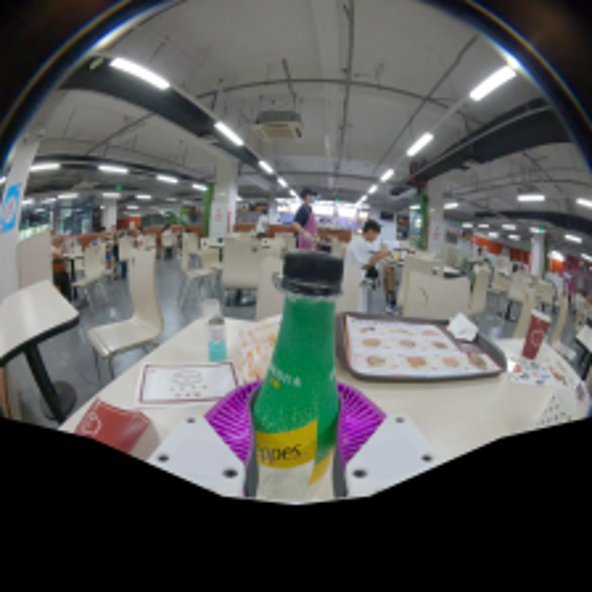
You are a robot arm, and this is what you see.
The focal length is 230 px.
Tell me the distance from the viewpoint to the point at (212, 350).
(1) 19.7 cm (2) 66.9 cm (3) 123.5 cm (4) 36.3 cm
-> 4
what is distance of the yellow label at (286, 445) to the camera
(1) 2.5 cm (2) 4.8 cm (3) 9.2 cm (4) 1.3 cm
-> 3
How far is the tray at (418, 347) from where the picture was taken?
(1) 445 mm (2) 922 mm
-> 1
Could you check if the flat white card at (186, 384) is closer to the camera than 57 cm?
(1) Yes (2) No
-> 1
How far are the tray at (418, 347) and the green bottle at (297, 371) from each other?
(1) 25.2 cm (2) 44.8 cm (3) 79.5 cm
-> 2
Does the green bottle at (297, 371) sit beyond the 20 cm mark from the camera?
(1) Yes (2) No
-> 2
